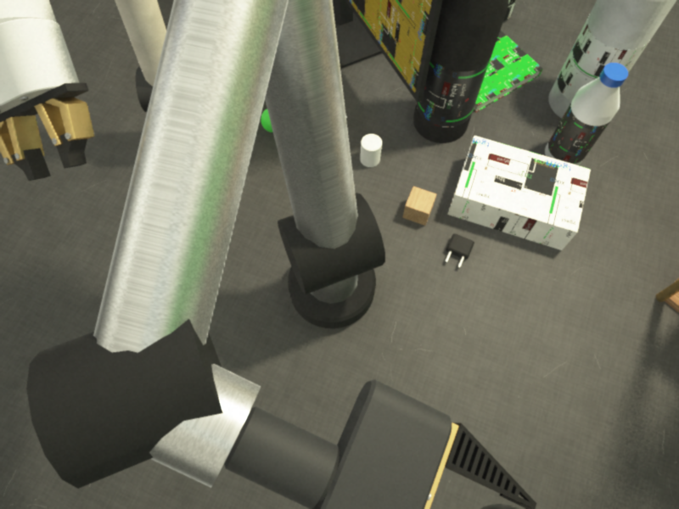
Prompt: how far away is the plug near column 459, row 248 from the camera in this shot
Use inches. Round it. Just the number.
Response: 30

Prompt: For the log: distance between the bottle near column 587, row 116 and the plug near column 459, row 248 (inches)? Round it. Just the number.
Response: 10

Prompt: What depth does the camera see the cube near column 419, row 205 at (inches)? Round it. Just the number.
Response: 30

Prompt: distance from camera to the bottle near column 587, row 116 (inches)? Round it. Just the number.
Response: 29

